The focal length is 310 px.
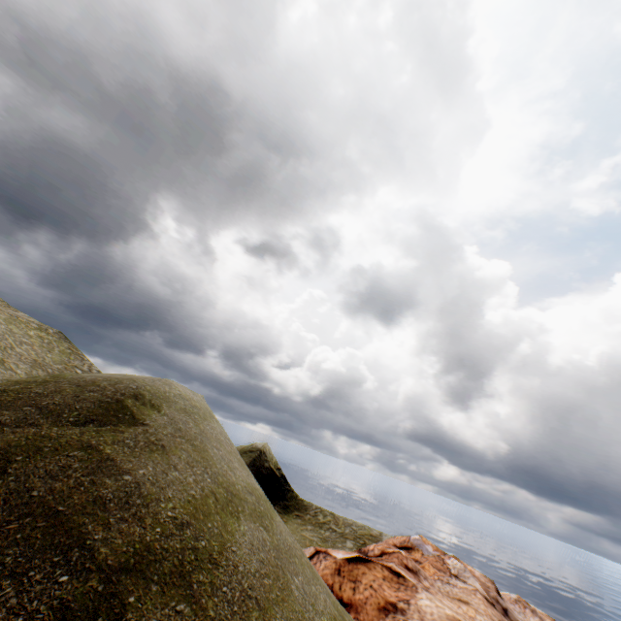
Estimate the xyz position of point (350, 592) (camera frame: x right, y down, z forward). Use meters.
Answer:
(1.59, 11.11, 12.23)

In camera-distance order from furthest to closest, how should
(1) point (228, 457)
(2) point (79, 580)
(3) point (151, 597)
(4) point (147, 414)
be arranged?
(1) point (228, 457)
(4) point (147, 414)
(3) point (151, 597)
(2) point (79, 580)

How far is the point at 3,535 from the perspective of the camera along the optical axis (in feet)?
13.5

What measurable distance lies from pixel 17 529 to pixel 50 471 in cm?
105

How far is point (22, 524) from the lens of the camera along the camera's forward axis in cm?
431

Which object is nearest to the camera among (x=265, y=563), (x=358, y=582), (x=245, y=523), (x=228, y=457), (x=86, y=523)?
(x=86, y=523)

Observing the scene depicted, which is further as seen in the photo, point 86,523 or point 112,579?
point 86,523

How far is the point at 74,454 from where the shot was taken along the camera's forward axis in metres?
5.62

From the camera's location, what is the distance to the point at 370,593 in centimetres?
1209

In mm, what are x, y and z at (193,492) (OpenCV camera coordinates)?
(-2349, 3655, 6238)

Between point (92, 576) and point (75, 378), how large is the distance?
18.7ft

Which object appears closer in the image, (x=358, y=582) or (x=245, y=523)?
(x=245, y=523)

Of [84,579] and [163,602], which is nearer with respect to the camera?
[84,579]

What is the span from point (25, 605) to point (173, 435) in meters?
3.80

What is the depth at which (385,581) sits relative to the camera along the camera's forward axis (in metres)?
12.9

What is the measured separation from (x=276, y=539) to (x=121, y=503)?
4.03 m

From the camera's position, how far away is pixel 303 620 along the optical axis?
19.8 feet

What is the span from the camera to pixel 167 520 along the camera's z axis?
17.4 feet

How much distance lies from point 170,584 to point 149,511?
1140mm

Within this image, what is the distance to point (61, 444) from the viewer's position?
18.9 ft

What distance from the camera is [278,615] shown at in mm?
5535

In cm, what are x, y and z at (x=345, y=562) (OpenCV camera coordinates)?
(156, 1106, 1364)

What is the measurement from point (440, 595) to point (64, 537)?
56.2 feet
